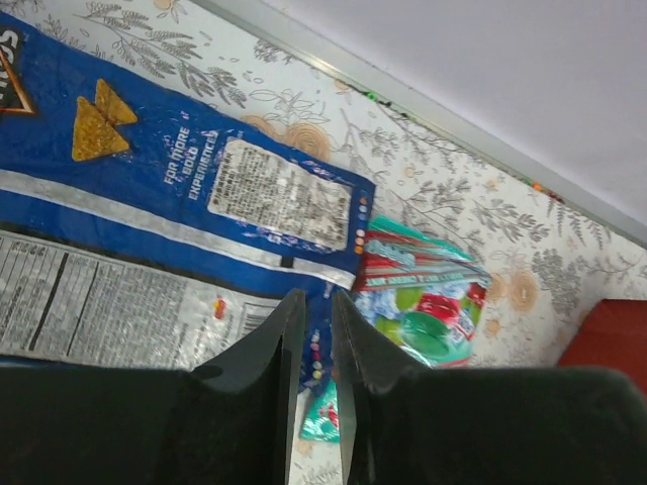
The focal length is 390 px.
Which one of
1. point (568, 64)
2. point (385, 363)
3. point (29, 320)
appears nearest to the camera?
point (385, 363)

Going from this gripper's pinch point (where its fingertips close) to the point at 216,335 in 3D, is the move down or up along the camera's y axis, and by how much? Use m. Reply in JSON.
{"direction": "down", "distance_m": 0.034}

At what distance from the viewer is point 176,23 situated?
26.4 centimetres

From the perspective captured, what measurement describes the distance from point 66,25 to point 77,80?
0.059m

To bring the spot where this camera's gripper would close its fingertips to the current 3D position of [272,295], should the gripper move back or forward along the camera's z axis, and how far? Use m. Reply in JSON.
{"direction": "forward", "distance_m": 0.108}

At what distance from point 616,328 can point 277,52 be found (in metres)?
0.412

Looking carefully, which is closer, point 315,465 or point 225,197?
point 225,197

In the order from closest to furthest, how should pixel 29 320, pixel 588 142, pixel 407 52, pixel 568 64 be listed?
pixel 29 320 < pixel 568 64 < pixel 407 52 < pixel 588 142

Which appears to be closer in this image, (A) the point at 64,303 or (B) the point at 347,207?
(A) the point at 64,303

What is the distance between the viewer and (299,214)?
10.43 inches

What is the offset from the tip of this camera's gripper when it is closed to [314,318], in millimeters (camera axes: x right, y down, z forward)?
(-4, 29, 116)

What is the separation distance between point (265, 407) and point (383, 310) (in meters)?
0.243

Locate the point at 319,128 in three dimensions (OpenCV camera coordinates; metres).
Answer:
(-0.005, -0.093, 0.306)

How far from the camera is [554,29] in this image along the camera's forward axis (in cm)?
25.3

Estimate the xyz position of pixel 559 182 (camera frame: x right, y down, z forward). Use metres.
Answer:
(0.257, -0.072, 0.429)

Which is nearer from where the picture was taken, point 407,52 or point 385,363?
point 385,363

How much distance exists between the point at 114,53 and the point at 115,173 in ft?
0.290

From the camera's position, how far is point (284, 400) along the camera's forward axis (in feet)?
0.266

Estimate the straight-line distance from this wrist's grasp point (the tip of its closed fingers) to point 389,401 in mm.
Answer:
107

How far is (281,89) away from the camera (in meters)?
0.294

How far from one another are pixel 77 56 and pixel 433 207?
0.276m

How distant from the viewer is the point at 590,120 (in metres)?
0.331

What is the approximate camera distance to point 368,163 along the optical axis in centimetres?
32.3

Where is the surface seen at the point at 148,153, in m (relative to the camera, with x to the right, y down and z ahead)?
(-0.103, -0.055, 0.226)

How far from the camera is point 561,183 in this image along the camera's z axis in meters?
0.430

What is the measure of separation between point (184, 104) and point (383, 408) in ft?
0.772

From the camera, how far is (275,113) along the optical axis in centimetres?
29.1
